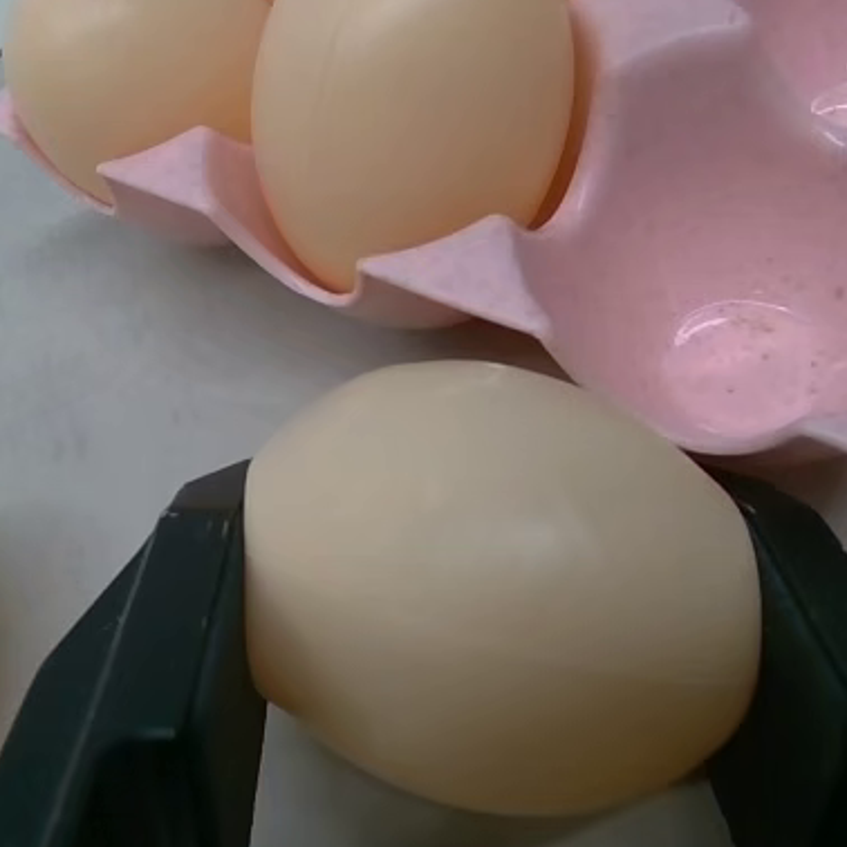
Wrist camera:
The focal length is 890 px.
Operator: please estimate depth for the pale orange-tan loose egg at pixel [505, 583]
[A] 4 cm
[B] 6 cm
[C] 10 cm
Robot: B
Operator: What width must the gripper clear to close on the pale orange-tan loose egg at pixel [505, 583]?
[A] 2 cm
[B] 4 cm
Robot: B
